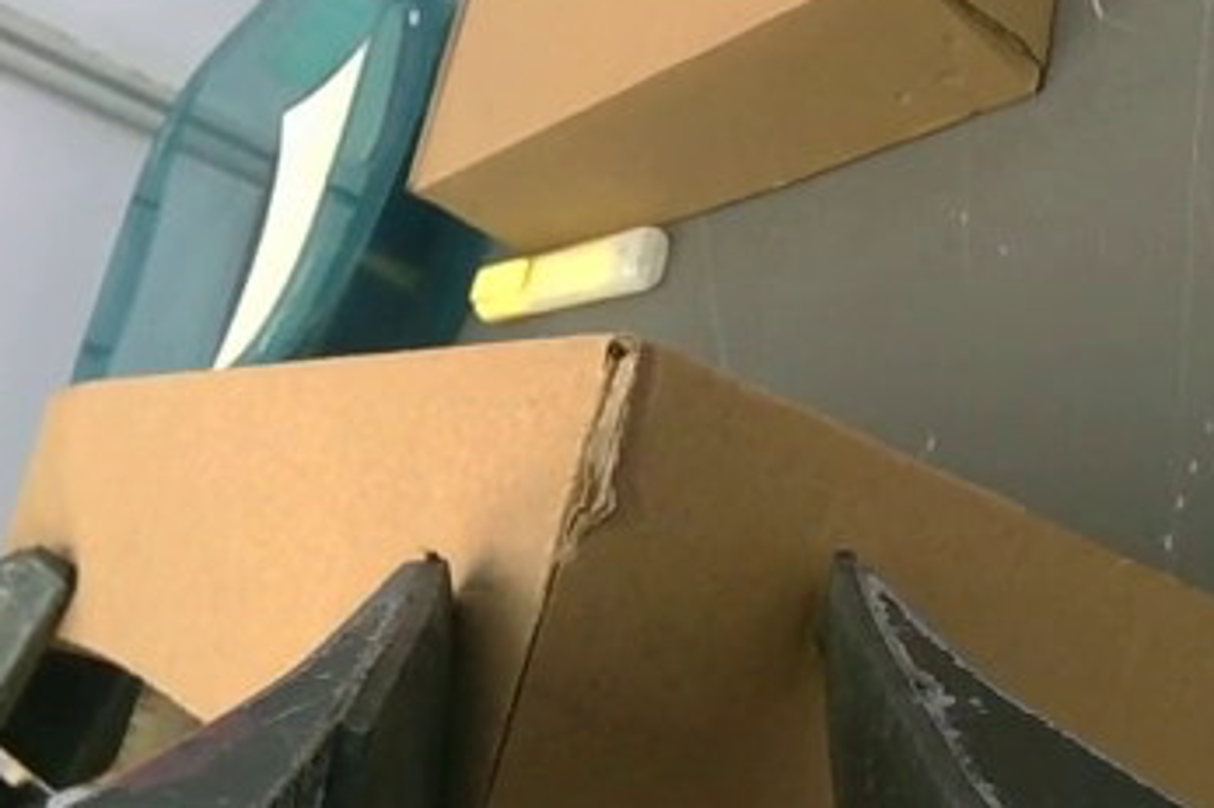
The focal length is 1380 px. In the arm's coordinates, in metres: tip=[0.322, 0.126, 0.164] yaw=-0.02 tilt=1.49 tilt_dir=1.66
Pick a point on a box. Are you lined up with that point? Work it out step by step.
Box: pixel (638, 519)
Where the gripper would land if lowered straight down: (654, 593)
Offset right in the picture: about 0.010 m
Offset up in the picture: about 0.001 m
Picture right, in the arm's axes = (cos(yaw), sin(yaw)) = (cos(-0.02), sin(-0.02)) = (1.000, -0.020)
Picture up, in the arm's axes = (-sin(yaw), cos(yaw)) = (0.020, 1.000)
Move = offset right * picture right + offset up * picture up = 0.010 * (1.000, -0.020) + 0.001 * (0.020, 1.000) = (0.010, 0.001) m
Target = tip + move = (0.322, 0.126) + (0.010, 0.001) = (0.332, 0.127) m
Distance to move = sqrt(0.010^2 + 0.001^2) = 0.010 m
Lined up (within 0.02 m)? 0.010 < 0.02, so yes
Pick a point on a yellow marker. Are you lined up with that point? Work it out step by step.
Yellow marker: pixel (624, 264)
Where the gripper would land if lowered straight down: (654, 593)
Offset right in the picture: about -0.200 m
Offset up in the picture: about 0.238 m
Picture right, in the arm's axes = (cos(yaw), sin(yaw)) = (cos(-0.02), sin(-0.02)) = (1.000, -0.020)
Picture up, in the arm's axes = (-sin(yaw), cos(yaw)) = (0.020, 1.000)
Move = offset right * picture right + offset up * picture up = -0.200 * (1.000, -0.020) + 0.238 * (0.020, 1.000) = (-0.195, 0.242) m
Target = tip + move = (0.322, 0.126) + (-0.195, 0.242) = (0.127, 0.368) m
Distance to move = sqrt((-0.195)^2 + 0.242^2) = 0.311 m
Lined up (within 0.02 m)? 0.311 >= 0.02, so no
